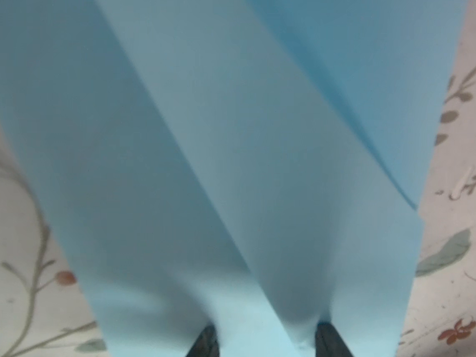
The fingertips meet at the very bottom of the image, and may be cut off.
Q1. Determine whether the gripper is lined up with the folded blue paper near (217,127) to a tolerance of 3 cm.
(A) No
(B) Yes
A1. A

